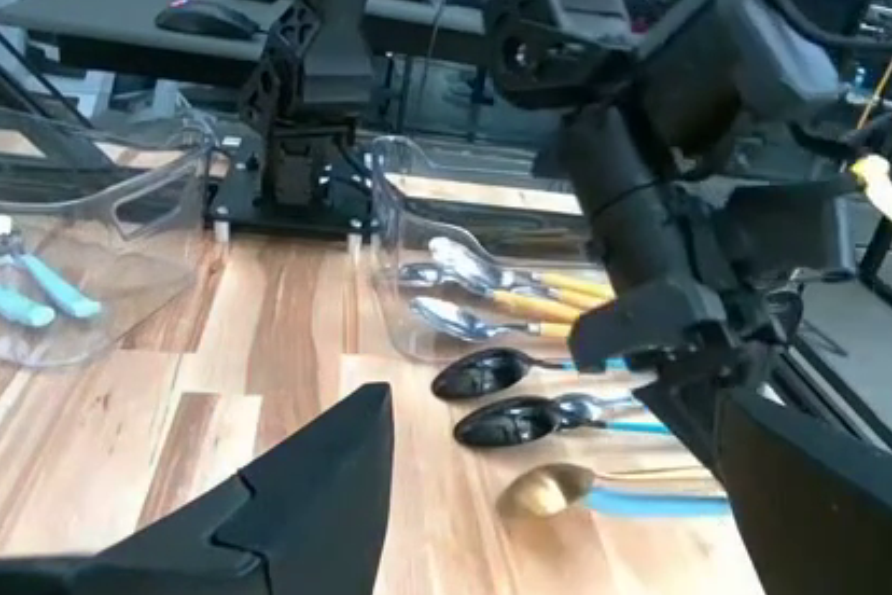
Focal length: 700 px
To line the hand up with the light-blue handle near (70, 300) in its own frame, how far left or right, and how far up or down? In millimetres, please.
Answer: Shift 275 millimetres to the left and 96 millimetres down.
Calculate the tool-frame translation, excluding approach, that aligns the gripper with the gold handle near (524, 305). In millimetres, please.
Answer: To line the gripper up with the gold handle near (524, 305) in its own frame, it should move 2 millimetres to the right and 142 millimetres down.
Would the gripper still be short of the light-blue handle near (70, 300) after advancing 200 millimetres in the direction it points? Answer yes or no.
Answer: Yes.
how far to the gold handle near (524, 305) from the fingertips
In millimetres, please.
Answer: About 425 millimetres.
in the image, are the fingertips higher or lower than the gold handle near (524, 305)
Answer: In the image, the fingertips appear lower than the gold handle near (524, 305).
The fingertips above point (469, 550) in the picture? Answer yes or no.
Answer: Yes.
